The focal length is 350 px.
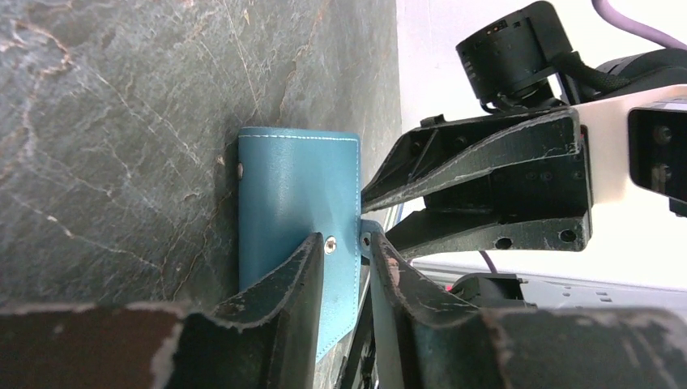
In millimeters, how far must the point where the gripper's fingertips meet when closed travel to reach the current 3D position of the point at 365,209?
39

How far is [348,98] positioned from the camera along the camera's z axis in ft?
0.870

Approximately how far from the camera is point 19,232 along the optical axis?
0.068 metres

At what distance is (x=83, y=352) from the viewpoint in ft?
0.101

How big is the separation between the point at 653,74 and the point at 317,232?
8.82 inches

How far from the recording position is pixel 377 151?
0.372 metres

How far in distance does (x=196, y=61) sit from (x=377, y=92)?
266 millimetres

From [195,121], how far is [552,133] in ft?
0.529

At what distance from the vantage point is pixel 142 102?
92mm

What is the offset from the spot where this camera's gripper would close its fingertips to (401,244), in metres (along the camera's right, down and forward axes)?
(0.031, 0.009, 0.046)

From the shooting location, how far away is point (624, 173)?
179 mm

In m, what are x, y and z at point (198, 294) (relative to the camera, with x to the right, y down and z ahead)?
(-0.051, 0.033, 0.118)

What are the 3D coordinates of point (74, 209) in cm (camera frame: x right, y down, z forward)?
(-6.1, 0.3, 7.7)

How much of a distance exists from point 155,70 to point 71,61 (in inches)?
0.89

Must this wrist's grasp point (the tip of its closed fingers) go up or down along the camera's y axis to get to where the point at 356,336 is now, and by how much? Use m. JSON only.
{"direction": "down", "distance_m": 0.111}

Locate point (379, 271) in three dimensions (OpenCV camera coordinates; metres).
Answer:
(0.009, 0.021, 0.100)

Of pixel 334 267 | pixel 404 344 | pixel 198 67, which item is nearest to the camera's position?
pixel 404 344

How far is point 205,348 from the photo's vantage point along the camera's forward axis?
3.6cm

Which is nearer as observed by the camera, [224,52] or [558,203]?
[224,52]

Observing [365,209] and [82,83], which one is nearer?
[82,83]

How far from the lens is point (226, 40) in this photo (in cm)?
12.4

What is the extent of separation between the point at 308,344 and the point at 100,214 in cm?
6.1

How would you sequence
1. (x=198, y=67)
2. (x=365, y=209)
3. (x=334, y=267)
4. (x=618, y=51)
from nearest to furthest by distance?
(x=198, y=67) < (x=334, y=267) < (x=365, y=209) < (x=618, y=51)

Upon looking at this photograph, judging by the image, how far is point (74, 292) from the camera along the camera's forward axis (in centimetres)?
7.8

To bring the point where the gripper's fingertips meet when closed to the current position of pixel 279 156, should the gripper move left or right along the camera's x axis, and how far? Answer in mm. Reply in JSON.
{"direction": "left", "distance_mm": 24}

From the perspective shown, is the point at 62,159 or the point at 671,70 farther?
the point at 671,70
